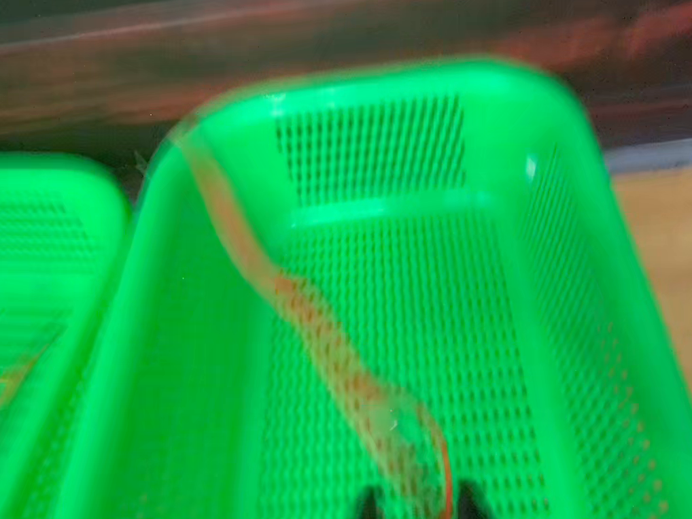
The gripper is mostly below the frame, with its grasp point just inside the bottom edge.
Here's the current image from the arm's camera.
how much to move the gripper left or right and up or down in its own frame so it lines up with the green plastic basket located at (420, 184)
9 millimetres right; 31 millimetres down
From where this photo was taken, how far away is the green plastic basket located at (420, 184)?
350 millimetres
